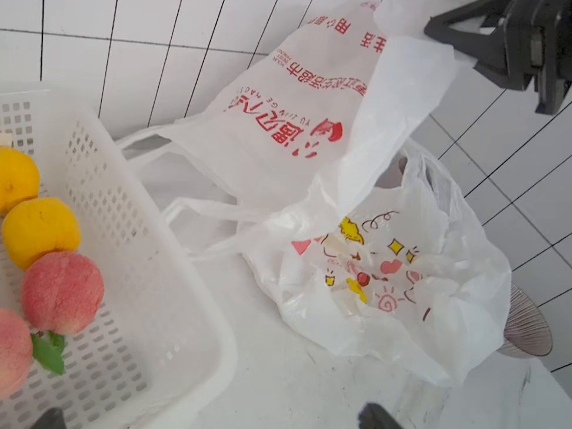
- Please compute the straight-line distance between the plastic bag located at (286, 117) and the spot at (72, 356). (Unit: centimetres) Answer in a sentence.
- The vector from the plastic bag located at (286, 117) to the spot at (72, 356) has a length of 34.4 centimeters.
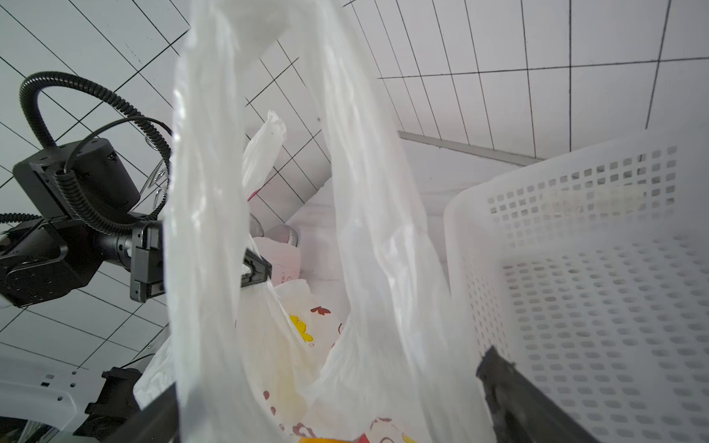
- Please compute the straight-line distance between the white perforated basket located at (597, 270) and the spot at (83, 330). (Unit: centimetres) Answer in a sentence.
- The vector from the white perforated basket located at (597, 270) to the spot at (83, 330) has a length of 101.0 centimeters.
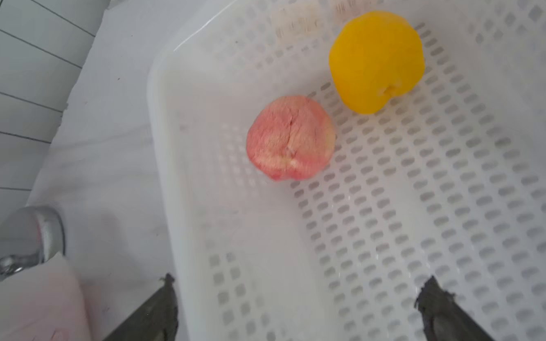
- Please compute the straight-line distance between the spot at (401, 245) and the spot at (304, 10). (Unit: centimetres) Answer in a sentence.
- The vector from the spot at (401, 245) to the spot at (304, 10) has a length of 19.3 centimeters.
